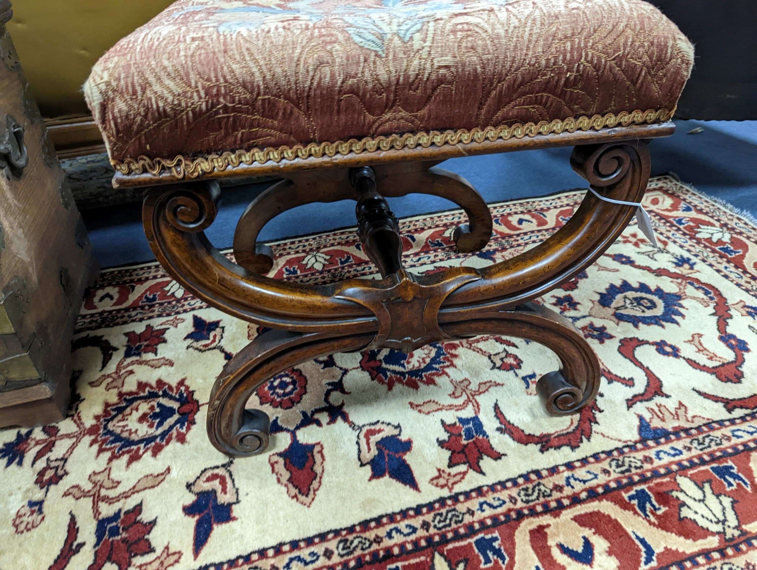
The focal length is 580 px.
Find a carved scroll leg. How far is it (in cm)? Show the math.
Position in the image: (256, 372)
Edge pixels: (209, 436), (371, 333)
Span in the image = sqrt((371 - 209)^2 + (436 - 333)^2) = 192 px
Physical span ≈ 18.6 cm
Distance = focal length * physical span / span in the image = 580 * 18.6 / 192 = 56.2 cm
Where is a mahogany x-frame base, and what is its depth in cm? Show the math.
Position in the image: (397, 291)
Edge pixels: (185, 288), (624, 227)
Span in the image = sqrt((624 - 185)^2 + (288 - 227)^2) = 443 px
Physical span ≈ 41.6 cm
Distance = focal length * physical span / span in the image = 580 * 41.6 / 443 = 54.5 cm
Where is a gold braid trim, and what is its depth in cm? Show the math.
Position in the image: (379, 143)
Edge pixels: (118, 169), (671, 113)
Span in the image = sqrt((671 - 118)^2 + (169 - 113)^2) = 556 px
Physical span ≈ 42.6 cm
Distance = focal length * physical span / span in the image = 580 * 42.6 / 556 = 44.4 cm
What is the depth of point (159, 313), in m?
0.843
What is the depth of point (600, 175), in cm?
49.6
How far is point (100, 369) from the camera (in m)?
0.752
